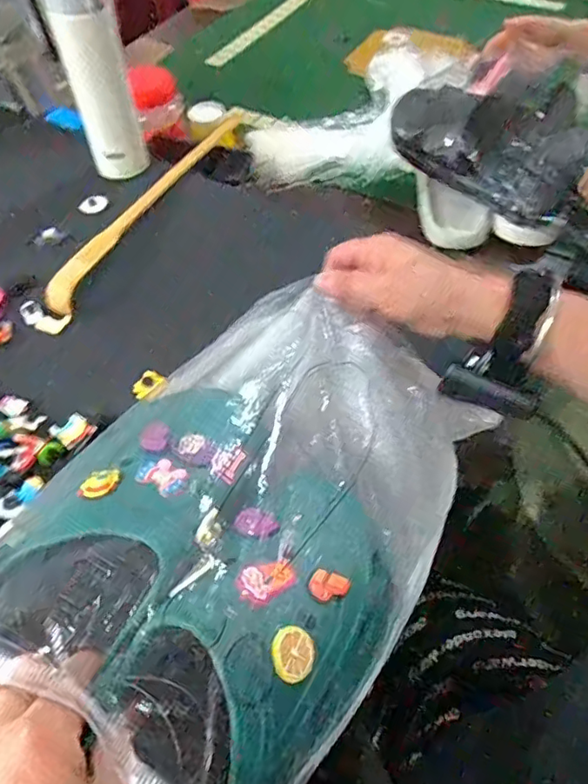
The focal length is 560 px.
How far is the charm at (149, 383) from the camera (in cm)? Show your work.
Edges: (159, 373), (137, 399)
True size ≈ 3.2 cm
Size in pixels = √((159 - 137)² + (399 - 373)²) = 34 px
Distance from the camera = focal length × true size / size in pixels = 560 × 3.2 / 34 = 52.7 cm
